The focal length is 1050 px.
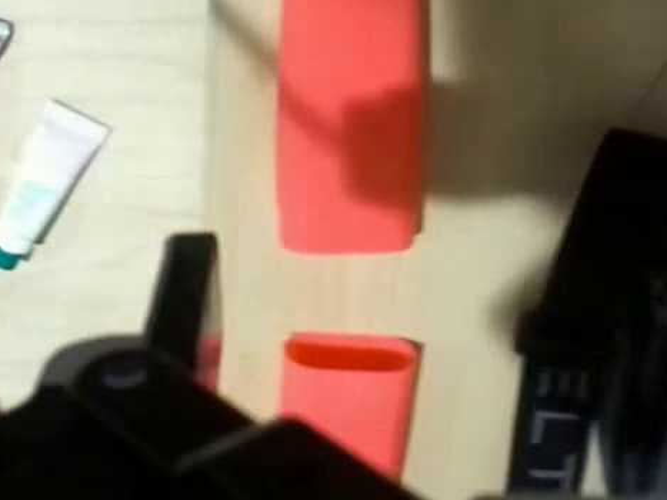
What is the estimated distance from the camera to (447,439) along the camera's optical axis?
1.224ft

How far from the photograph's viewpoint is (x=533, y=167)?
32.2 cm

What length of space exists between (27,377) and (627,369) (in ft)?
0.81

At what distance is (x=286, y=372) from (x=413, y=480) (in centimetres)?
7.0

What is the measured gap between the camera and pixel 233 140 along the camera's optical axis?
1.024ft

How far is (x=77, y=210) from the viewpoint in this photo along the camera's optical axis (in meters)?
0.41

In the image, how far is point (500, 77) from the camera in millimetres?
307

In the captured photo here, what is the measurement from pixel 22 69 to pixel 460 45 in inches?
6.59

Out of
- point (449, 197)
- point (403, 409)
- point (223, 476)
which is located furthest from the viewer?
point (403, 409)

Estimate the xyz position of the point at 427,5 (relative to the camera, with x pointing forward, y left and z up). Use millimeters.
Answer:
(294, -27, 70)

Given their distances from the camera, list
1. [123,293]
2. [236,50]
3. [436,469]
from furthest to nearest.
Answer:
[123,293] > [436,469] > [236,50]

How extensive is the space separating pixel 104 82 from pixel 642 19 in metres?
0.19

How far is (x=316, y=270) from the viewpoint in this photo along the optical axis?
1.105 ft

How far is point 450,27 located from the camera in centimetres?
29.9

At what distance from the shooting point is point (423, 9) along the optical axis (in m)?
0.29

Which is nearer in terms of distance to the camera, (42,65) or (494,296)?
(494,296)

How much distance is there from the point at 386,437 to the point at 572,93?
0.13 m

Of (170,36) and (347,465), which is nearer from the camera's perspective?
(347,465)

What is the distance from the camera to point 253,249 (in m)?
0.33

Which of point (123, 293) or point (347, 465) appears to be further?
point (123, 293)

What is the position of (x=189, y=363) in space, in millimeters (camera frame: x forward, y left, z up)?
(125, 17, -13)

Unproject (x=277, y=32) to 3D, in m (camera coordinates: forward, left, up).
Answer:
(0.295, 0.016, 0.062)

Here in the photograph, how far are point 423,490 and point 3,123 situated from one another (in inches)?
8.04
